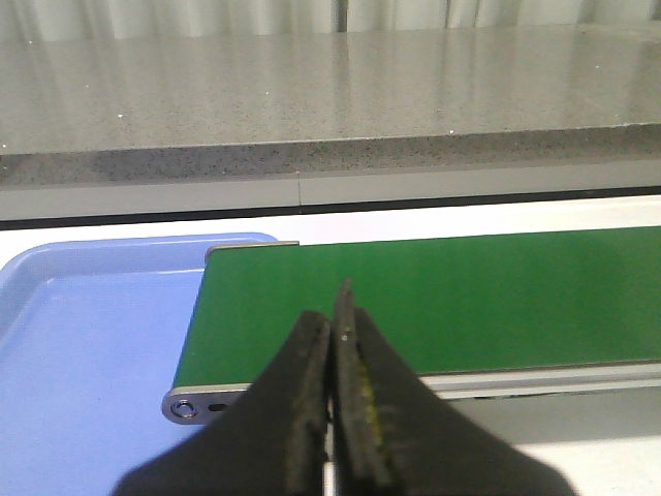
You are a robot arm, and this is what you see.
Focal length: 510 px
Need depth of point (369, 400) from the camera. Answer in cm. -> 7.4
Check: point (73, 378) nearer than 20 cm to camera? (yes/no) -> no
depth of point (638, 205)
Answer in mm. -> 628
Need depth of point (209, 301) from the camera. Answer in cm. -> 36.6
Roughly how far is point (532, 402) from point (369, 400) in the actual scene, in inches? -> 13.7
